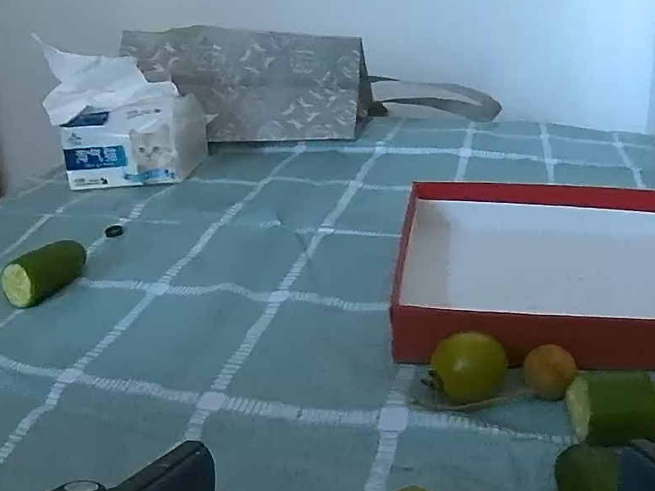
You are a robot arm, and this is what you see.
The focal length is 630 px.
Would pulling the green round fruit @ [467, 365] toward the tissue pack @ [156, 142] mean dragging it to the left in the image?
A) no
B) yes
B) yes
If a torch held at the camera lights two identical objects, which ends up lit more strongly, the tissue pack or the green round fruit @ [467, 365]?
A) the green round fruit
B) the tissue pack
A) the green round fruit
If the camera fired its flash, would the tissue pack catch more of that light than the green round fruit @ [467, 365]?
A) yes
B) no
B) no
If a cursor that belongs on the green round fruit @ [467, 365] sat on the tissue pack instead, which way would it be off, left or right?
A) right
B) left
B) left
